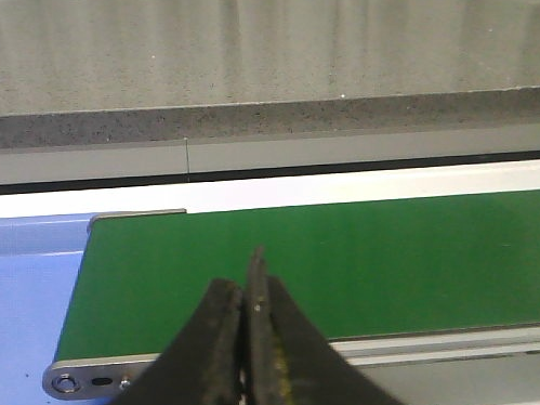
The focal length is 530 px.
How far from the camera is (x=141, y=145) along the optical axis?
23.07 inches

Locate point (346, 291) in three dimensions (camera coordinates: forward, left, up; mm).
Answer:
(357, -51, -59)

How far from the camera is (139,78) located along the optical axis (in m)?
0.647

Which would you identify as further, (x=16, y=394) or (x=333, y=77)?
(x=333, y=77)

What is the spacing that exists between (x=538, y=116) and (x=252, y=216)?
392 millimetres

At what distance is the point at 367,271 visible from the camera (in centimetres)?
37.5

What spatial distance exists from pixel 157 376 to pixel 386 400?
0.031 metres

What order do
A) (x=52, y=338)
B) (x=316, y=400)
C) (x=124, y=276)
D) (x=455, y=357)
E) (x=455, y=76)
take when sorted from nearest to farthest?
(x=316, y=400) → (x=455, y=357) → (x=124, y=276) → (x=52, y=338) → (x=455, y=76)

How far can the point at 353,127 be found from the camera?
60.1cm

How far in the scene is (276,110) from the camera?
579 millimetres

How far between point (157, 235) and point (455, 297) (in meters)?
0.218

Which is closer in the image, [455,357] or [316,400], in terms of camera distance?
[316,400]

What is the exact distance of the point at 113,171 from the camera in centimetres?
60.1

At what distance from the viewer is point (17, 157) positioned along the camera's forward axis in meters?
0.576

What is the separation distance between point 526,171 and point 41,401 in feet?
1.825

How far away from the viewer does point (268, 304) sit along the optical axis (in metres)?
0.097

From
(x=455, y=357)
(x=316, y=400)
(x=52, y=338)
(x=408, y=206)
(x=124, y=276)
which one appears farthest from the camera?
(x=408, y=206)

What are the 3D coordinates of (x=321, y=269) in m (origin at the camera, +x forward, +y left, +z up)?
(0.377, -0.036, -0.047)

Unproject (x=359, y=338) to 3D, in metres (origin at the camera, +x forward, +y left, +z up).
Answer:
(0.325, -0.054, -0.081)

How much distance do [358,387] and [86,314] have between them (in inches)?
11.77

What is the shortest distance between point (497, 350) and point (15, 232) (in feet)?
1.330

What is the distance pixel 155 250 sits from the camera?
1.294ft

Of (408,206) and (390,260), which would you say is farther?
(408,206)
